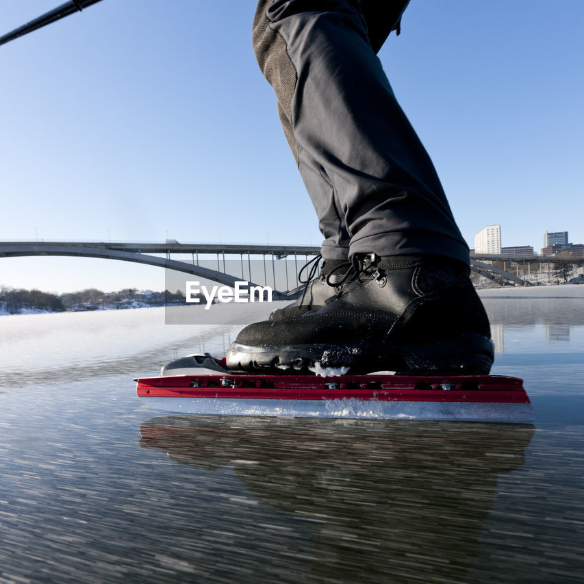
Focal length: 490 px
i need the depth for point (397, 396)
Approximately 53.0 centimetres
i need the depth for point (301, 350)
Approximately 60.4 centimetres
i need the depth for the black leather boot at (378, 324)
Approximately 58.4 centimetres
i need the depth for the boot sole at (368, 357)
Approximately 57.5 centimetres
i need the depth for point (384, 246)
Approximately 59.6 centimetres
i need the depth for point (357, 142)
Approximately 62.4 centimetres
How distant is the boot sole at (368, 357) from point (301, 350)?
Approximately 8.3 centimetres
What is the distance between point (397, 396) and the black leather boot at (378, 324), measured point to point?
Approximately 9.1 centimetres
